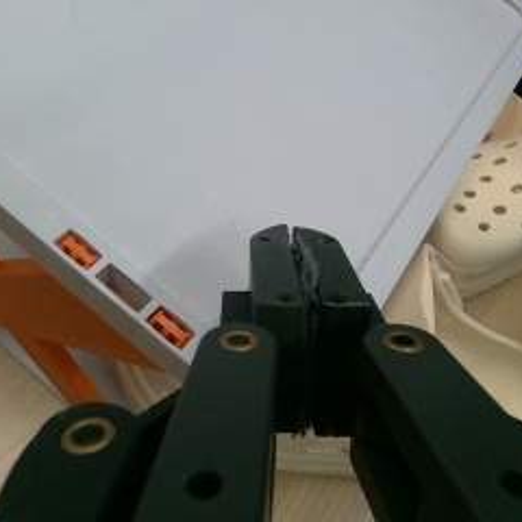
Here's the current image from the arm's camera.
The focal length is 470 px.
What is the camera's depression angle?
approx. 56°
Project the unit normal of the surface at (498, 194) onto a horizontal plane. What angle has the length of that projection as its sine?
approx. 9°
